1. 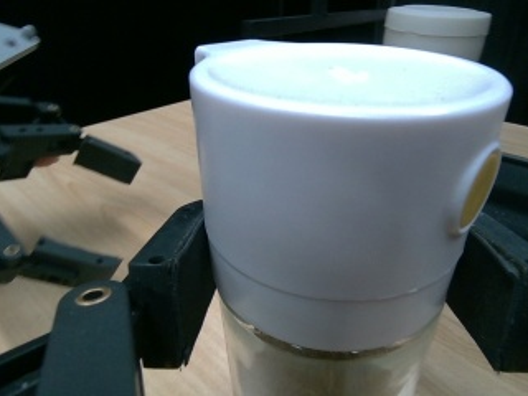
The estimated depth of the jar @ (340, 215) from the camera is 5cm.
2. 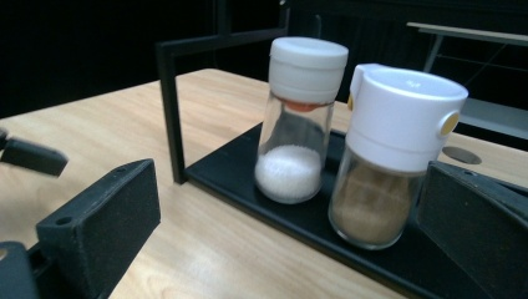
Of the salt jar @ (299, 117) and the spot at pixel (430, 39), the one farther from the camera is the spot at pixel (430, 39).
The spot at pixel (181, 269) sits 20cm from the camera.
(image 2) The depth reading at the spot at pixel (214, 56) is 149cm.
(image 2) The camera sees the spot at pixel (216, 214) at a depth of 25cm.
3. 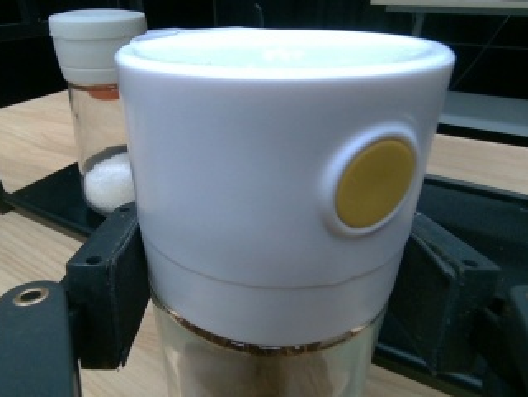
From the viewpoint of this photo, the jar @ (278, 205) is 5cm away.
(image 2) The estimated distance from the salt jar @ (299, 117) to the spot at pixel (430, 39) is 185cm.
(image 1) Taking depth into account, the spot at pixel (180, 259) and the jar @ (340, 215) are 4cm apart.
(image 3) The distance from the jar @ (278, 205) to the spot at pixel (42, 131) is 50cm.
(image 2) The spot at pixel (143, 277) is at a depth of 19cm.
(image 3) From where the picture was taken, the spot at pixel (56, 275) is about 22cm away.
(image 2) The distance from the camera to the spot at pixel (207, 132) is 38cm.
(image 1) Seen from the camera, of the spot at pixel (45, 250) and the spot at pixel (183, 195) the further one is the spot at pixel (183, 195).
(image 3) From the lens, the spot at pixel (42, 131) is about 44cm away.
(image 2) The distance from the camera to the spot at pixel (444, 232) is 8cm.
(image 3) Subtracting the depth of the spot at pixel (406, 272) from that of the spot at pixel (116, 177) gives 16cm.
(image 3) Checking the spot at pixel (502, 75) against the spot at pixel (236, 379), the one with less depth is the spot at pixel (236, 379).
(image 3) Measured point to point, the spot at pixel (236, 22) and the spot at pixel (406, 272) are 150cm apart.
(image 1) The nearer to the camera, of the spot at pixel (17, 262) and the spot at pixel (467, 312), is the spot at pixel (467, 312).
